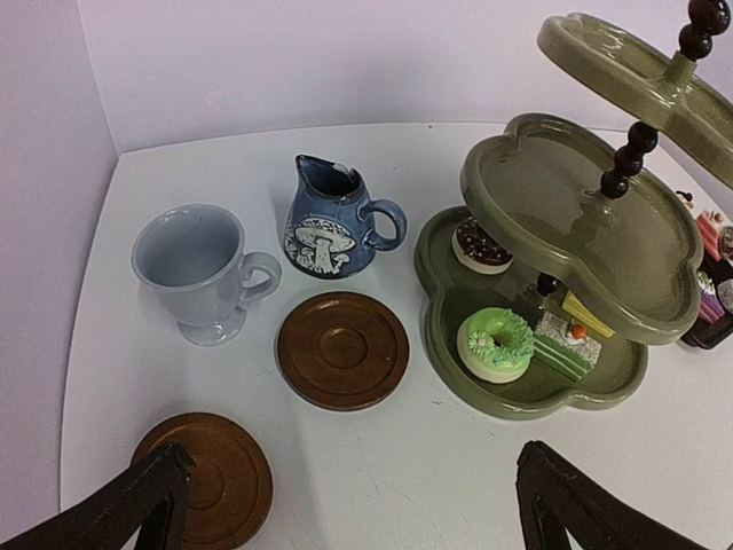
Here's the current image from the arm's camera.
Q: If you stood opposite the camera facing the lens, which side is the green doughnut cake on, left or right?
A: left
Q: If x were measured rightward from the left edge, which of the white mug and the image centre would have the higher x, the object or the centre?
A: the centre
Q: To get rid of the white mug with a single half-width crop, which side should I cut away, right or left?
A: left
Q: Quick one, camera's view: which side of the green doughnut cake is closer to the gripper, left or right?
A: left
